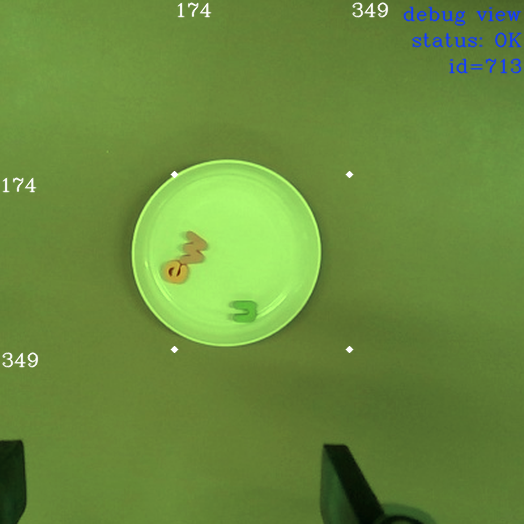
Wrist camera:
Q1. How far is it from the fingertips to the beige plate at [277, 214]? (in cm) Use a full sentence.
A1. The distance separating the beige plate at [277, 214] from the fingertips is 39.9 cm.

